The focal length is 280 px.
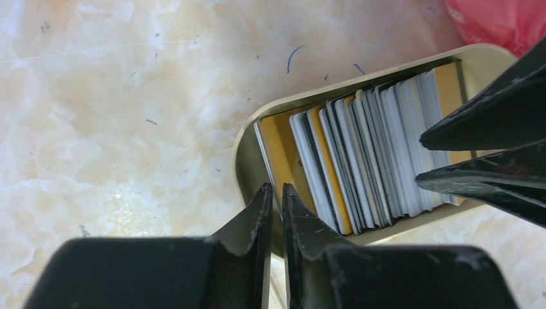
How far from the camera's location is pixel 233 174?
0.599 ft

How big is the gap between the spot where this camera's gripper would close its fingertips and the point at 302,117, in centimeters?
4.7

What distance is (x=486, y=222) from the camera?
0.231 metres

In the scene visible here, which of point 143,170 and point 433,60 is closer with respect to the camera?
point 433,60

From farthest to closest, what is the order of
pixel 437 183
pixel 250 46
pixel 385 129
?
pixel 250 46 → pixel 385 129 → pixel 437 183

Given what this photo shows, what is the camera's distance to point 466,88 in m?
0.176

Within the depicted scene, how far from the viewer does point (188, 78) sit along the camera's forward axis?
18.5 cm

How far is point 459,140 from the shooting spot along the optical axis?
132 mm

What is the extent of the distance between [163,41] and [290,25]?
0.084 metres

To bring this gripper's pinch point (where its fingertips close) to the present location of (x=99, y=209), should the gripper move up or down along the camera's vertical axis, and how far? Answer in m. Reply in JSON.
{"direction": "down", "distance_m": 0.019}

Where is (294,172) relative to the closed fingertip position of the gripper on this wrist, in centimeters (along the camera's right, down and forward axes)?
(1.0, -0.8, 2.4)

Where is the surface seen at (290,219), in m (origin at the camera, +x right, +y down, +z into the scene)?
(0.004, 0.023, 0.100)

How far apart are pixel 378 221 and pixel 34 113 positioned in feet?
0.759

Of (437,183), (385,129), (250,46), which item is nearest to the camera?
(437,183)

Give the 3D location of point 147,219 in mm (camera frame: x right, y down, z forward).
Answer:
(-92, 46, 197)

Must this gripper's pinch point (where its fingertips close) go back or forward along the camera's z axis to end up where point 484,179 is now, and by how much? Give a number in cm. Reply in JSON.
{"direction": "back", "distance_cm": 5.1}

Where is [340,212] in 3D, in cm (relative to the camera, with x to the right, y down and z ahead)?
(4.0, 3.7, 17.5)

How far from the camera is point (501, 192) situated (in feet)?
0.352

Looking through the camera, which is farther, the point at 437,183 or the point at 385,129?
the point at 385,129

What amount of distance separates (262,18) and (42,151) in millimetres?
170

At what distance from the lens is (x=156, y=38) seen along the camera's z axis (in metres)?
0.179

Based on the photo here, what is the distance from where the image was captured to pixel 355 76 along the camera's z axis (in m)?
0.199

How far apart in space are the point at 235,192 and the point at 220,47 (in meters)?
0.100

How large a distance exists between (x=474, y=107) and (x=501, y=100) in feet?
0.035

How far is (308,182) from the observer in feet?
0.567

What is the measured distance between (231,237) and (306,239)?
22 millimetres

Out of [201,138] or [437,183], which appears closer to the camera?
[437,183]
